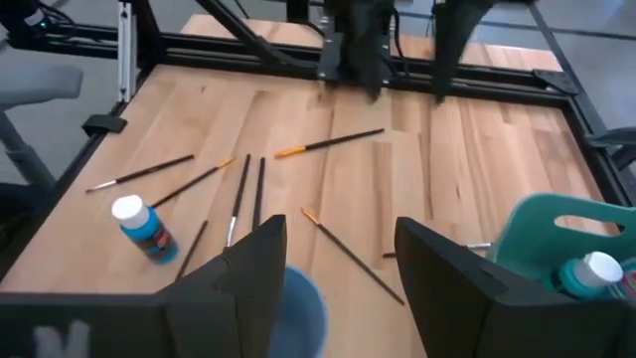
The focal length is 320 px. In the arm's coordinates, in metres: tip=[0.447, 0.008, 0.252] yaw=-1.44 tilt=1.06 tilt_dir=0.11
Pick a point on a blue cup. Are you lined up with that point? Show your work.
Blue cup: at (299, 332)
Where the gripper would land if lowered straight down: (323, 341)
Error right in the picture ≈ -0.018 m
Error up in the picture ≈ 0.036 m
Picture right, in the arm's axes = (cos(yaw), sin(yaw)) = (cos(-1.44), sin(-1.44)) = (0.130, -0.991)
Picture up, in the arm's axes = (-sin(yaw), cos(yaw)) = (0.991, 0.130)
Move = error right * picture right + error up * picture up = -0.018 * (0.130, -0.991) + 0.036 * (0.991, 0.130) = (0.033, 0.023) m
Goal = tip + move = (0.447, 0.008) + (0.033, 0.023) = (0.480, 0.031) m
Distance to move = sqrt(0.033^2 + 0.023^2) = 0.040 m
Lined up (within 0.02 m)? 0.040 >= 0.02, so no
